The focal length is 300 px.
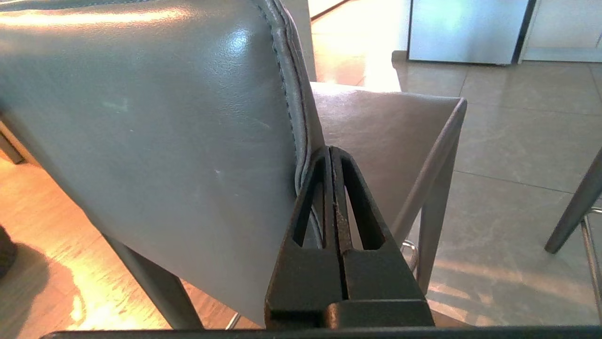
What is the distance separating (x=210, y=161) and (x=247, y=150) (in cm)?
2.5

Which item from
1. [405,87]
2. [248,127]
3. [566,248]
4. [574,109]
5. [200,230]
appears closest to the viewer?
[248,127]

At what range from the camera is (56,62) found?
0.161 meters

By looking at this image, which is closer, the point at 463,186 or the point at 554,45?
the point at 463,186

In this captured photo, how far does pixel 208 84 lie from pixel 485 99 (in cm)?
168.8

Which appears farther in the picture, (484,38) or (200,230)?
(484,38)

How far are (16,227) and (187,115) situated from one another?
156.1 cm

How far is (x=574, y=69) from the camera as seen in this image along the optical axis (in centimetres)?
161.9

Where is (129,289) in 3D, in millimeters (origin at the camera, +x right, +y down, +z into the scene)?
(-528, 357, 906)

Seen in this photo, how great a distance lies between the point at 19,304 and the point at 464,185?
1.497m

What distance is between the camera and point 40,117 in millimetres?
205

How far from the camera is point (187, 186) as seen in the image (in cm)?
17.0

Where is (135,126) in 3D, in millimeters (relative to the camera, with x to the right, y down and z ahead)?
(-90, -24, 161)

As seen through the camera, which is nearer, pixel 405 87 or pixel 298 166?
pixel 298 166

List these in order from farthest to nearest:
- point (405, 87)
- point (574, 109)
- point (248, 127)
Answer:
point (405, 87) > point (574, 109) > point (248, 127)

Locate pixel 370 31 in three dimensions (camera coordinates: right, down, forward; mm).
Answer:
(557, -1169, 2540)

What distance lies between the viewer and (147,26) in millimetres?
123

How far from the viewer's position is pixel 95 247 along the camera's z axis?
3.474 ft

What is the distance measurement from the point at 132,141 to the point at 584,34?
228.9 centimetres

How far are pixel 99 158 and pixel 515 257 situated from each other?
3.262 feet

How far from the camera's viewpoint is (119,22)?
0.427 feet

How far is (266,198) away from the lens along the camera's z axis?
14.8 centimetres

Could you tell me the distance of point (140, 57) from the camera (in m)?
0.131
